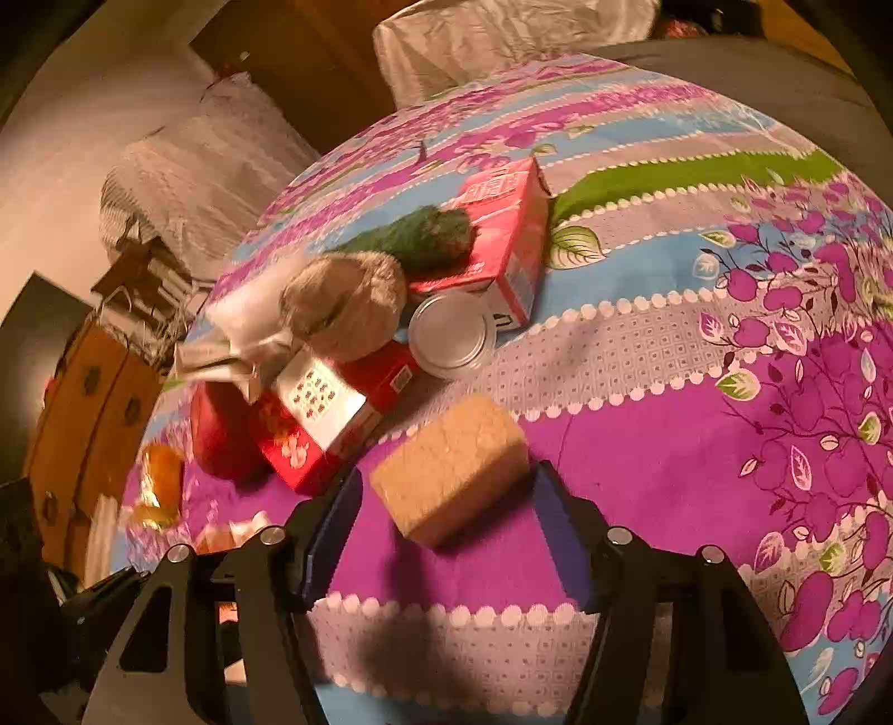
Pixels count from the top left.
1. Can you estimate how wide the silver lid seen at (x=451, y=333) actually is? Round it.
I'd say 4 centimeters.
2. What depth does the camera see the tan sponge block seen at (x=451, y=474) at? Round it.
Roughly 11 centimeters from the viewpoint.
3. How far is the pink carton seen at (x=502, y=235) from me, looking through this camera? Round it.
I'd say 16 centimeters.
